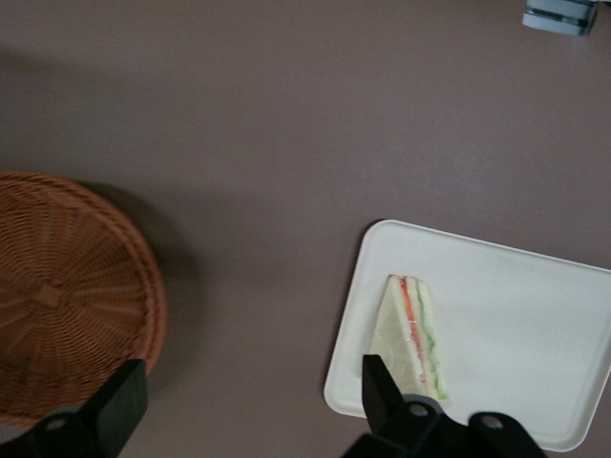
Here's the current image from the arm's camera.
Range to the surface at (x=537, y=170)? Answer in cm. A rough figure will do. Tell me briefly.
About 46 cm from the camera.
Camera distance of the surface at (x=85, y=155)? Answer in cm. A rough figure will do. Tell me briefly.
Approximately 43 cm.
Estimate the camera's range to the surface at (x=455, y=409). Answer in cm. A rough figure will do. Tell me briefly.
Approximately 50 cm.
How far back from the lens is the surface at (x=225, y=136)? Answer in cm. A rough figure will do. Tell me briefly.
Close to 44 cm.
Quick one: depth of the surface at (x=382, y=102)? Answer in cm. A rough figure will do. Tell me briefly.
About 44 cm.
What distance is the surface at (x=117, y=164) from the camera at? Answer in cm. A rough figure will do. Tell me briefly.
Estimated at 43 cm.
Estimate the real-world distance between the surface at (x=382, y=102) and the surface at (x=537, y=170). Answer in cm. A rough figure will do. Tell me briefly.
The distance is about 21 cm.
